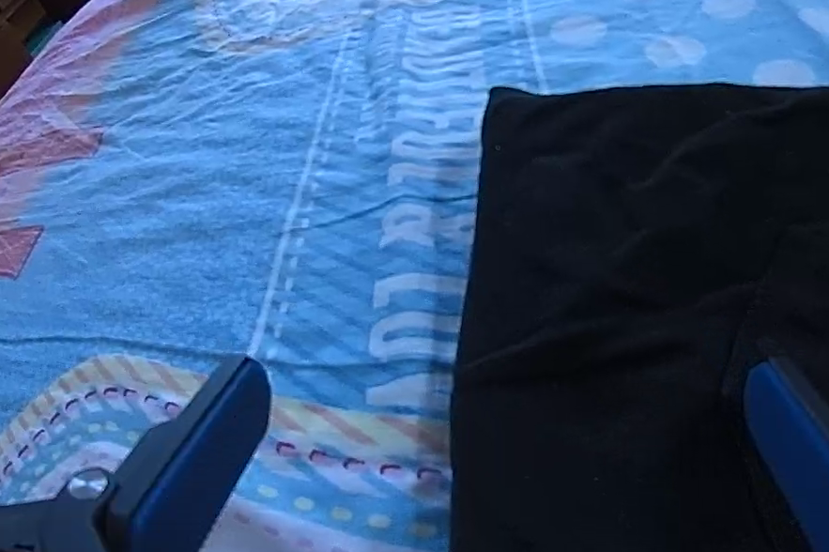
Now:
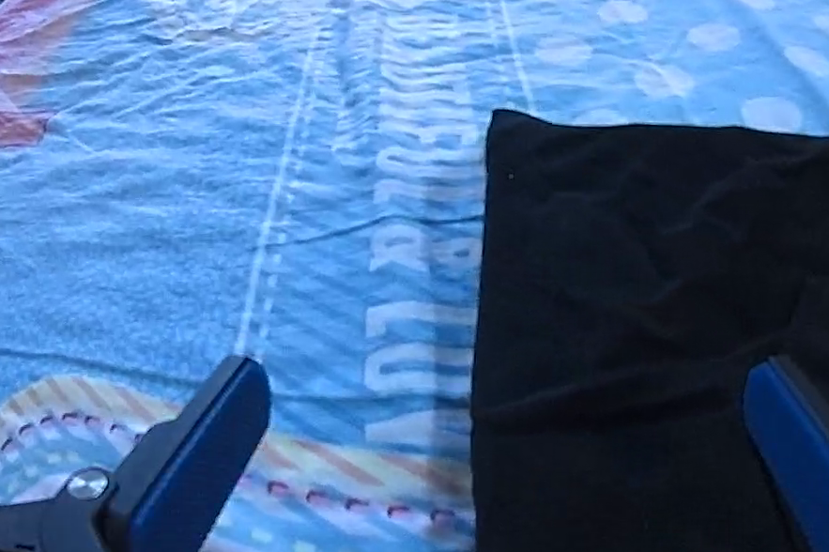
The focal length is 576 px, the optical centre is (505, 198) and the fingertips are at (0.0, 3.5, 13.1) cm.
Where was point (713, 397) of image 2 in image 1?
[677, 351]
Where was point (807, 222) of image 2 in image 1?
[791, 171]
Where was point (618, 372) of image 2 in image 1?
[579, 324]
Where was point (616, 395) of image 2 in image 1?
[578, 349]
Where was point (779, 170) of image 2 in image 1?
[759, 120]
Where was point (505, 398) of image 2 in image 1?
[478, 355]
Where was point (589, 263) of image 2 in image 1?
[561, 222]
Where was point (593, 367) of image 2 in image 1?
[557, 320]
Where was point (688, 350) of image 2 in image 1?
[652, 302]
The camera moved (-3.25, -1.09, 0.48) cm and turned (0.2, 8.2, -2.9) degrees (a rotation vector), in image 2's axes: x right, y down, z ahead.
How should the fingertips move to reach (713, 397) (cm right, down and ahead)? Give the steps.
In image 1: (677, 351)
Lens distortion: too large to triangulate
Depth by eye ≈ 13.6 cm
Right of the camera ≈ 5.4 cm
Down from the camera ≈ 5.2 cm
Offset = (right, down, depth) − fingertips = (5.4, 5.2, 13.6) − (0.0, 3.5, 13.1) = (5.4, 1.7, 0.5) cm
If I closed now, would that point be between the fingertips? no
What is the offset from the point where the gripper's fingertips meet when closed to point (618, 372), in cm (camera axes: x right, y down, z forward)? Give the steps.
In image 1: (579, 324)
Lens distortion: small
With the camera's turn undone = (579, 324) rotated by (-0.2, -8.2, 2.9) degrees = (490, 327)
Shift in x = 490 − 618 = -128 px
Pixels from centre = 490 − 505 = -15 px
Depth = (focal length × move right − pixels from centre × move ahead) ÷ shift = (576 × (-3.25) − (-15) × 0.48) ÷ (-128) = (-1872 − (-7.2)) ÷ (-128) = -1864.8 ÷ (-128) = 14.6 cm
Right of the camera ≈ 3.0 cm
Down from the camera ≈ 4.6 cm
Offset = (right, down, depth) − fingertips = (3.0, 4.6, 14.6) − (0.0, 3.5, 13.1) = (3.0, 1.1, 1.5) cm
If I closed now, would that point be between the fingertips? maybe
